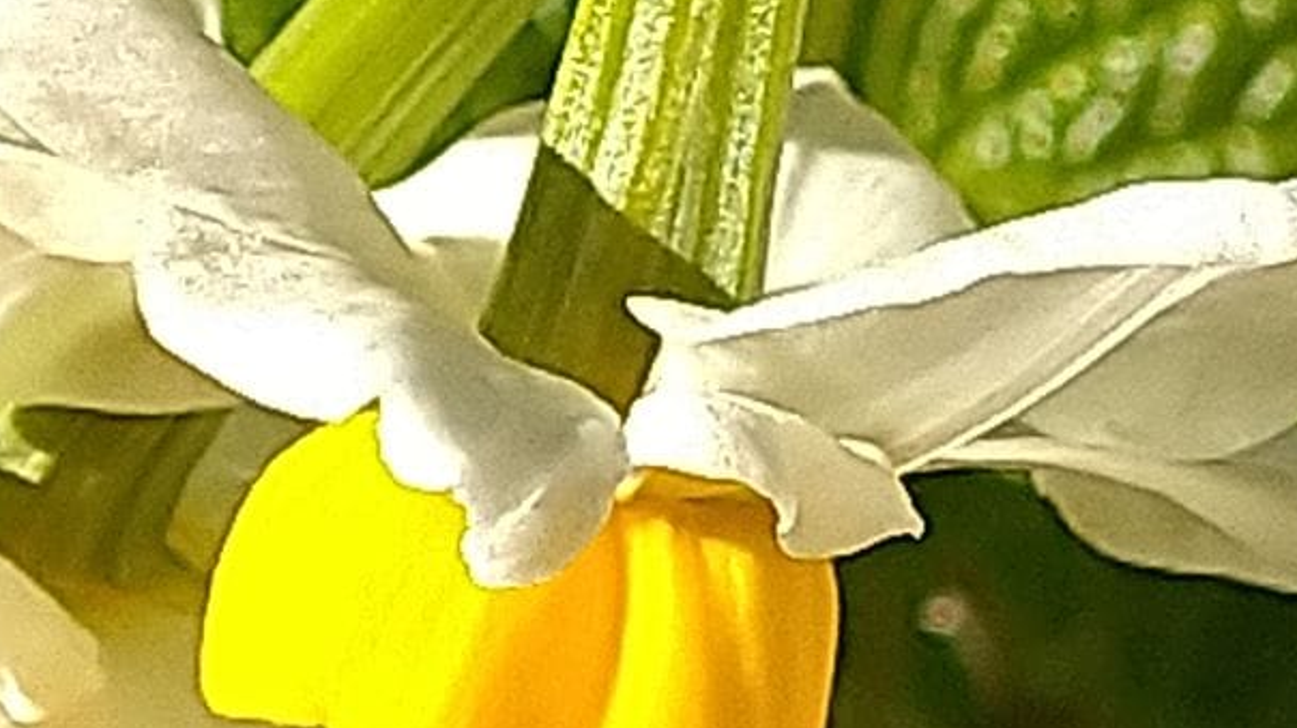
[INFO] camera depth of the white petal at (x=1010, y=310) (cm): 11.4
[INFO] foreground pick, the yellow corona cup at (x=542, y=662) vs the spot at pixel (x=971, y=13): yellow corona cup at (x=542, y=662)
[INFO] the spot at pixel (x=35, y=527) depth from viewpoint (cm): 12.6
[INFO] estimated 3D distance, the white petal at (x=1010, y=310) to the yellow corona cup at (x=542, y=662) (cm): 1.1
